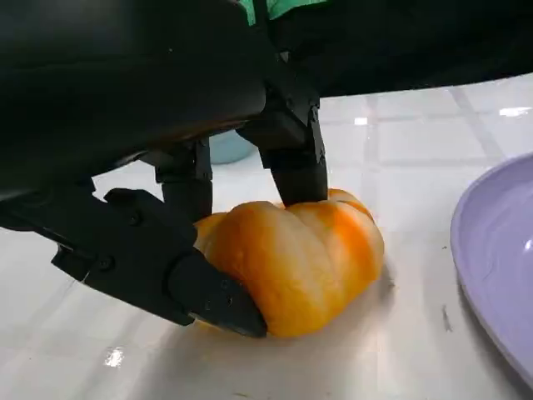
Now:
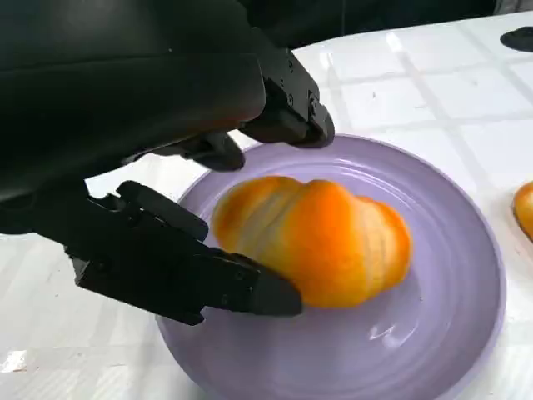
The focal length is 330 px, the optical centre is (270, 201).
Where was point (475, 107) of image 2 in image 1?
out of view
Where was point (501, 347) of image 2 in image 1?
out of view
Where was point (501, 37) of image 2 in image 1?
out of view
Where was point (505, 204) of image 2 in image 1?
out of view
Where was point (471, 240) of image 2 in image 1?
out of view
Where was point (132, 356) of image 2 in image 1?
out of view
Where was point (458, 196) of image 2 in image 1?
out of view
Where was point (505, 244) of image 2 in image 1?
out of view
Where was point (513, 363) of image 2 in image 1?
out of view
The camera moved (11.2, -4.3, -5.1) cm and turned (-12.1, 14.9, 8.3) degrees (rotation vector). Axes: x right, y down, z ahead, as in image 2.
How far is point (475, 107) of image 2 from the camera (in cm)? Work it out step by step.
Same point in image 1: out of view, so can't triangulate
Depth by eye: about 30.1 cm
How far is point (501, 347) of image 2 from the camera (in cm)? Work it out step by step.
Same point in image 1: out of view, so can't triangulate
Depth by eye: about 16.7 cm
